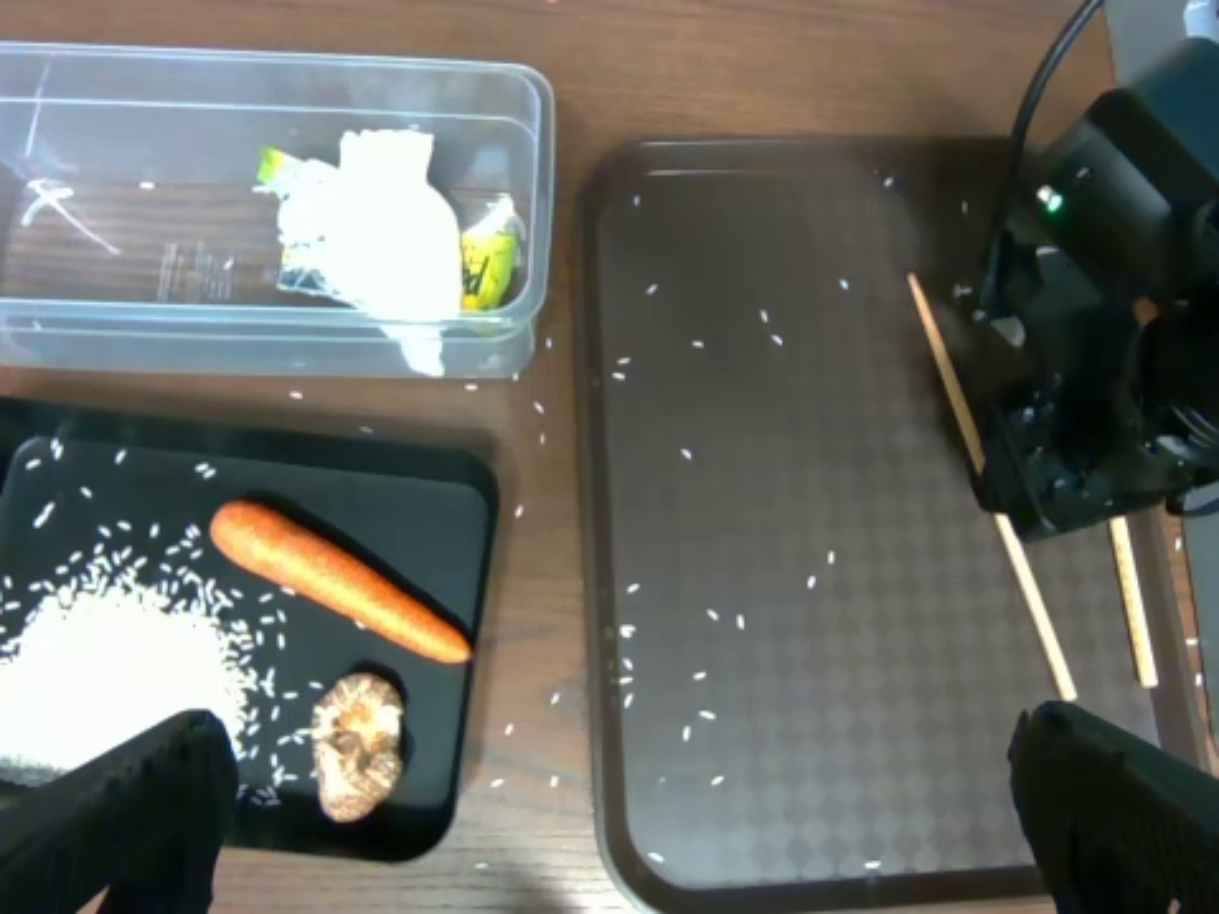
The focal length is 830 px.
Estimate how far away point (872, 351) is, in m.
0.458
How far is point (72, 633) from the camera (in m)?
0.404
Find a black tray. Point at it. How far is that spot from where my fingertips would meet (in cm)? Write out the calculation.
Where the fingertips would meet: at (618, 749), depth ≈ 9.5 cm
Black tray: at (758, 239), depth ≈ 47.3 cm
Ahead = object depth - fingertip depth = 47.3 - 9.5 = 37.8 cm
Right of the fingertips ≈ 7.6 cm
Down from the fingertips ≈ -15.9 cm
Distance = sqrt(ahead^2 + right^2 + down^2) = sqrt(37.8^2 + 7.6^2 + (-15.9)^2) = 41.7 cm
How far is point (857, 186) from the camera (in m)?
0.484
